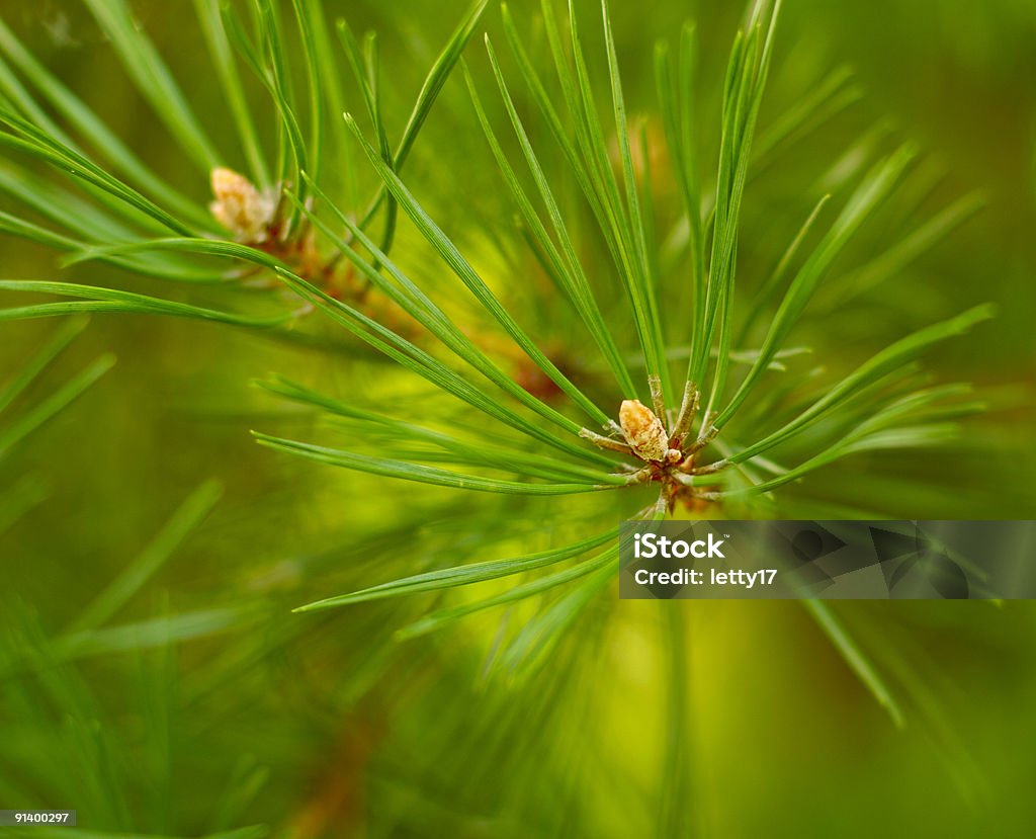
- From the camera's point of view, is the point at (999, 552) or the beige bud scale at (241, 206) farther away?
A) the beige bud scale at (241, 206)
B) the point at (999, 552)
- B
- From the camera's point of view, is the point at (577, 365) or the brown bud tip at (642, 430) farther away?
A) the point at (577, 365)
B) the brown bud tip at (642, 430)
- A
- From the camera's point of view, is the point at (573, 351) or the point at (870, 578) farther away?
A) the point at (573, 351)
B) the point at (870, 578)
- A
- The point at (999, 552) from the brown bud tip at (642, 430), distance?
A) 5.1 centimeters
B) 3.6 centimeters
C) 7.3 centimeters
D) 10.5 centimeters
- C
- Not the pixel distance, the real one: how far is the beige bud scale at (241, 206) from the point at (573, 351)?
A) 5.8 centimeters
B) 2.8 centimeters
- A
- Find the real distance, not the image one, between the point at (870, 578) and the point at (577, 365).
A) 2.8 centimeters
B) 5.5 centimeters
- B
